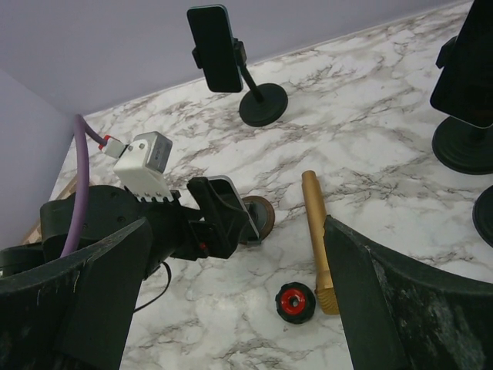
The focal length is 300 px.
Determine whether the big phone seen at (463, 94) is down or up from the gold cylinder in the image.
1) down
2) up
2) up
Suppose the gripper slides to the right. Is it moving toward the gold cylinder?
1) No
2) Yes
2) Yes
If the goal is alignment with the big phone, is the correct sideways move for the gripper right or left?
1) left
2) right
2) right
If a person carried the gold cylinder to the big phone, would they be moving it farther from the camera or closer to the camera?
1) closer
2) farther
1) closer
